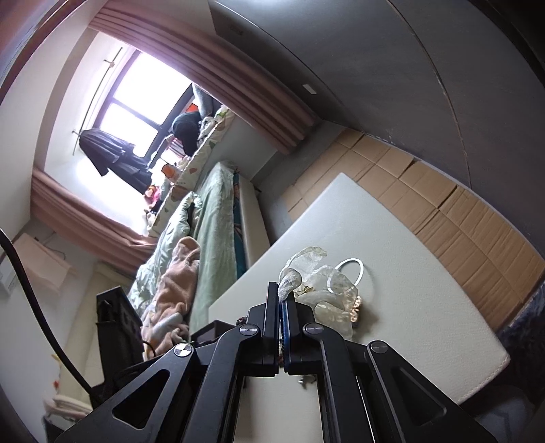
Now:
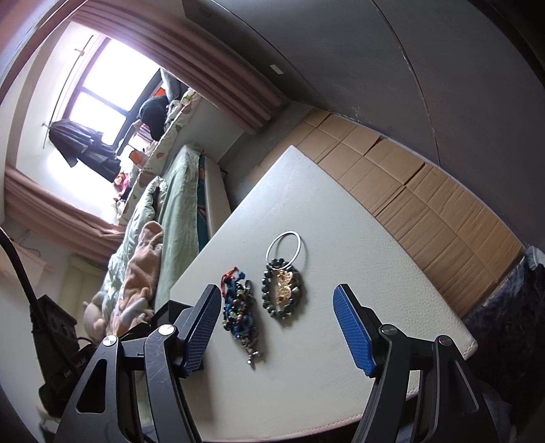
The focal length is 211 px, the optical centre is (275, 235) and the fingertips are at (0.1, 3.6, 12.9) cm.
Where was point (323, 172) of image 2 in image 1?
[379, 202]
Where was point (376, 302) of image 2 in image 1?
[430, 326]
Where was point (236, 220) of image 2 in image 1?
[286, 245]
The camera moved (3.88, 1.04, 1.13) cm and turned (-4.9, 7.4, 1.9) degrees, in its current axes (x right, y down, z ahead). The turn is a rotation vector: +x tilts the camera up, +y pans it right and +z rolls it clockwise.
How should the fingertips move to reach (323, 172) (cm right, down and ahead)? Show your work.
In image 1: (379, 202)
Lens distortion: too large to triangulate
Estimated depth ≈ 24.9 cm
Right of the camera ≈ 6.0 cm
Down from the camera ≈ -7.8 cm
Offset = (right, down, depth) − fingertips = (6.0, -7.8, 24.9) − (0.1, 3.6, 12.9) = (5.9, -11.4, 12.0) cm
If I closed now, would that point be between the fingertips? no
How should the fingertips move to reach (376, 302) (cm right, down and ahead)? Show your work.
In image 1: (430, 326)
Lens distortion: too large to triangulate
Estimated depth ≈ 14.7 cm
Right of the camera ≈ 8.0 cm
Down from the camera ≈ 5.4 cm
Offset = (right, down, depth) − fingertips = (8.0, 5.4, 14.7) − (0.1, 3.6, 12.9) = (7.9, 1.8, 1.8) cm
If I closed now, would that point be between the fingertips? no
